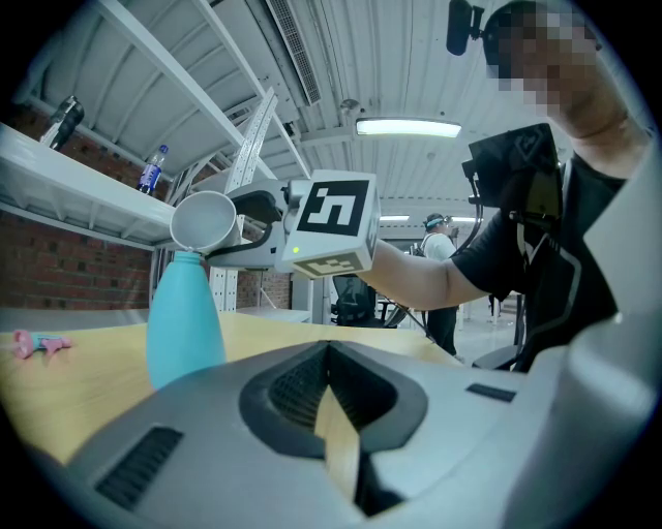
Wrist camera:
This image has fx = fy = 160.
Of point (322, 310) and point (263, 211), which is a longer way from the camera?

point (322, 310)

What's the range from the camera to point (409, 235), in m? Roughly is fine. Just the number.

4.3

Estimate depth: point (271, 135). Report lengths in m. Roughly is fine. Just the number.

0.9

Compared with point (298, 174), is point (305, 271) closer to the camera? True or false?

True

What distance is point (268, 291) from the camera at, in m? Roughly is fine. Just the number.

1.8

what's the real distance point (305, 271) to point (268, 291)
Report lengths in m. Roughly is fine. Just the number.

1.9

